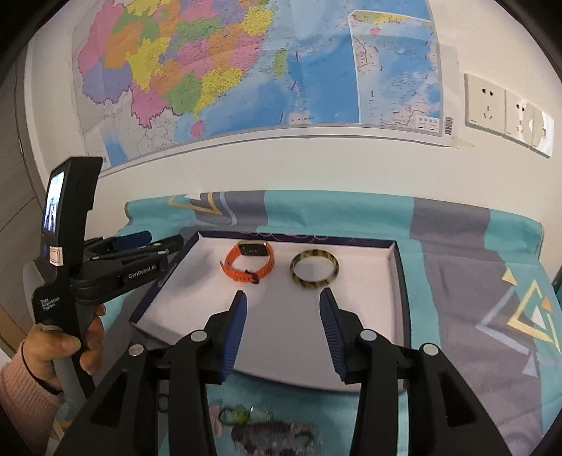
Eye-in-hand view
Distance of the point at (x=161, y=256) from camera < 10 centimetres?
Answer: no
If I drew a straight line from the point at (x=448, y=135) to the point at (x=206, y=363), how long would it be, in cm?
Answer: 37.8 centimetres
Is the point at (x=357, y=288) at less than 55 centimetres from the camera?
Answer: yes
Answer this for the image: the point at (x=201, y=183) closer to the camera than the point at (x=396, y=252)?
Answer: no
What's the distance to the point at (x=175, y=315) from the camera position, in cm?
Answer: 23.5 centimetres
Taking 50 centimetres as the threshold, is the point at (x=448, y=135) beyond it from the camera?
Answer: no
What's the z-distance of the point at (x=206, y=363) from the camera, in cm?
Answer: 6.6 centimetres
